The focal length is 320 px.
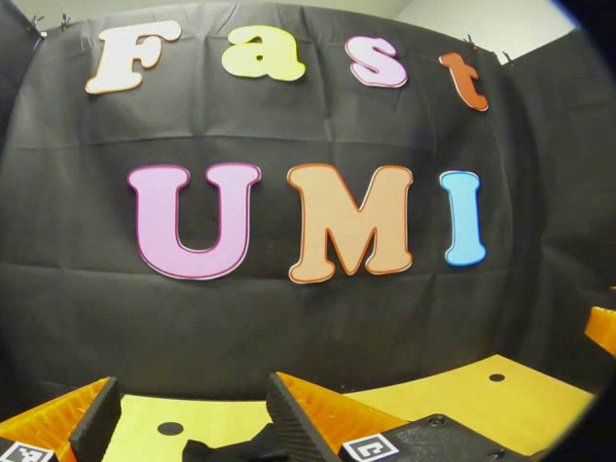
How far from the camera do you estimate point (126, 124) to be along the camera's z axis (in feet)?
2.057

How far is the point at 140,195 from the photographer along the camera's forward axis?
2.001ft

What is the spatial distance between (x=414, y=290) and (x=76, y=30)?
55.04 inches

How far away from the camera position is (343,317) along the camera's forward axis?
71.1 centimetres

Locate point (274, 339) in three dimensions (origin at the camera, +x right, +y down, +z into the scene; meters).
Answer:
(-0.060, 0.278, 0.661)

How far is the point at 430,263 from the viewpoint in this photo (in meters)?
0.781

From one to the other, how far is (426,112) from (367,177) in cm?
33.1

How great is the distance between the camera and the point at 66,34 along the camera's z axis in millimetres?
607

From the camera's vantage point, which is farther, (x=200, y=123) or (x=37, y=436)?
(x=200, y=123)

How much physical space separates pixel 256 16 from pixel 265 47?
18.0 cm

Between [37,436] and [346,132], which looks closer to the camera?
[37,436]

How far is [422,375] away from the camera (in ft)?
2.501

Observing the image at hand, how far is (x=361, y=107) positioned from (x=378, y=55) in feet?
0.838

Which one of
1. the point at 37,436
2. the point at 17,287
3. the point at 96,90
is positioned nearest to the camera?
the point at 37,436

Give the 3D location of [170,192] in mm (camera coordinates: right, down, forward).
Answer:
(-300, -100, 627)

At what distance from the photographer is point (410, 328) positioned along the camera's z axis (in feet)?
2.519

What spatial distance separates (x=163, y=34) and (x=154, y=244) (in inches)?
28.91

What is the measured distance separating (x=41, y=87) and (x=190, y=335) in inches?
36.83

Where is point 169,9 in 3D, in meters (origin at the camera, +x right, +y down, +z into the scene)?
(-0.356, -0.859, 0.708)

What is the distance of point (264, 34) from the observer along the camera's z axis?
74.0 cm

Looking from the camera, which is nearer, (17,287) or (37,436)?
(37,436)

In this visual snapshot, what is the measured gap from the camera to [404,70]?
2.658 feet

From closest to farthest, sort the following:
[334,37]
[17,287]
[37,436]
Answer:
[37,436] < [17,287] < [334,37]
